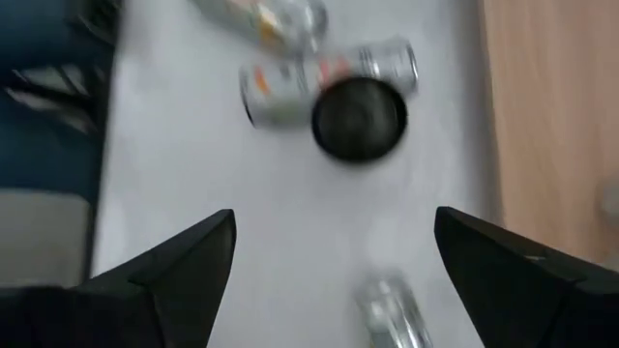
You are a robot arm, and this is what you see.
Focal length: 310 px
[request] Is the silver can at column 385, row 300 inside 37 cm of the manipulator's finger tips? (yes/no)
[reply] yes
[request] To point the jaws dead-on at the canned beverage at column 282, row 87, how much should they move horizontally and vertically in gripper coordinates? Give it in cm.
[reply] 3.4 cm to the left, then 2.9 cm up
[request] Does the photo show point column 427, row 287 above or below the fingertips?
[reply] below
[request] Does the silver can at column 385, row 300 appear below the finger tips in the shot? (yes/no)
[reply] yes
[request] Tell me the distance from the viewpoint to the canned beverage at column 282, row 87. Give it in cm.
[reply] about 28.5 cm
